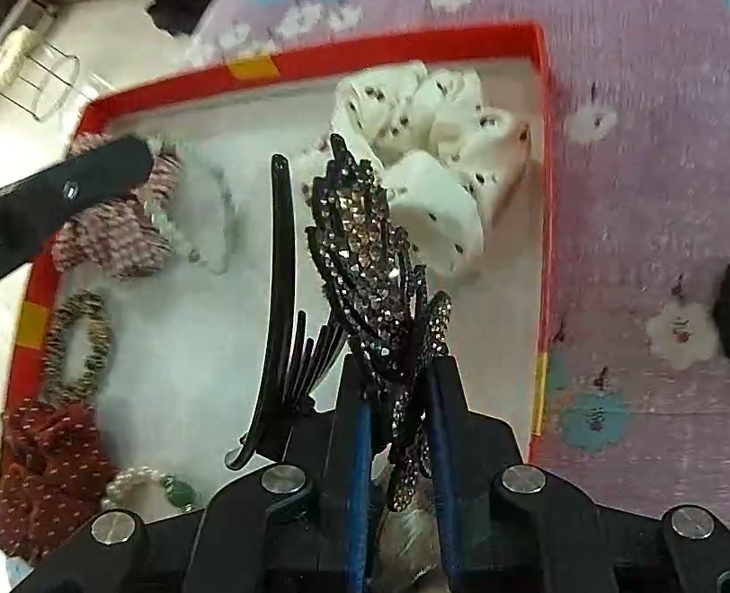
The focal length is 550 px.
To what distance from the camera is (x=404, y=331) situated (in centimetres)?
11.2

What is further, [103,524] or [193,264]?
[193,264]

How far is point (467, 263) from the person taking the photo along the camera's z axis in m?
0.179

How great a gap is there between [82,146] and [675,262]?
28.8 cm

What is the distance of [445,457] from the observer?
3.47 inches

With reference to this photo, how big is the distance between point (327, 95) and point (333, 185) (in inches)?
5.99

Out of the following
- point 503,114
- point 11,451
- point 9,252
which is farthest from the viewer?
point 11,451

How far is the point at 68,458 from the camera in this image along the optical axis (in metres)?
0.232

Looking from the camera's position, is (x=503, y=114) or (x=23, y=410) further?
(x=23, y=410)

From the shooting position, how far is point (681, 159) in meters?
0.176

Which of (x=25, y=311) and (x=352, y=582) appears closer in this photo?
(x=352, y=582)

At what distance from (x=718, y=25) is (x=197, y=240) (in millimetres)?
257

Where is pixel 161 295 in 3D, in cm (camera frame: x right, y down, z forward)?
(-9.9, 0.1, 25.6)

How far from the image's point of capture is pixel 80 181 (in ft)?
0.503

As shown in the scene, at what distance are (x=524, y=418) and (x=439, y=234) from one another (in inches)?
2.69

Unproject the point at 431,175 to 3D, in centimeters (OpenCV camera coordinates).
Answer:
(2.0, -3.7, 16.5)

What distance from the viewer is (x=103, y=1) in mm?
2109

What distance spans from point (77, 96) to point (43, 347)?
212.8 centimetres

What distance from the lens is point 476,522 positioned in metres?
0.074

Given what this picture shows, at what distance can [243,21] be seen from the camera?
296 mm

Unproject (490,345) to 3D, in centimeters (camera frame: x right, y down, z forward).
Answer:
(4.3, 1.8, 19.0)

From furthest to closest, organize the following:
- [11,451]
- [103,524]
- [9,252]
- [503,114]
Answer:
1. [11,451]
2. [503,114]
3. [9,252]
4. [103,524]

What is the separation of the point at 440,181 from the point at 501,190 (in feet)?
0.100
